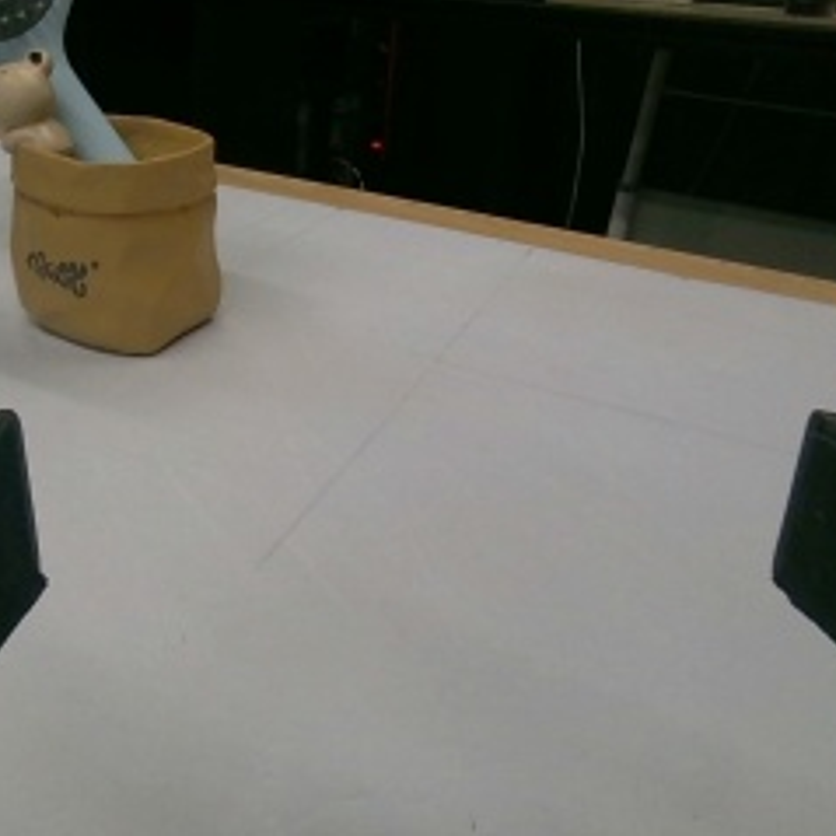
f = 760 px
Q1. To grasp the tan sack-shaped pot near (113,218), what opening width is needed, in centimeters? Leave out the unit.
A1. 7.7

